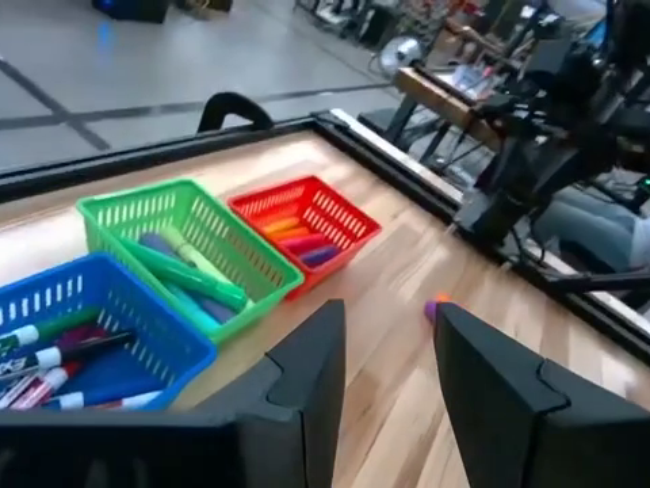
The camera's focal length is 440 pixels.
Would moving the gripper 21cm in its pointing direction leave it still before the green basket at (172,204)? Answer yes or no. Answer: yes
Along the approach vector, what's the offset from the TCP to the blue basket at (167,357) (cm)? Answer: 15.8
Horizontal alignment with the green basket at (172,204) requires moving which way, left or right? Answer: left
can u tell if the blue basket at (167,357) is left or right of gripper Answer: left
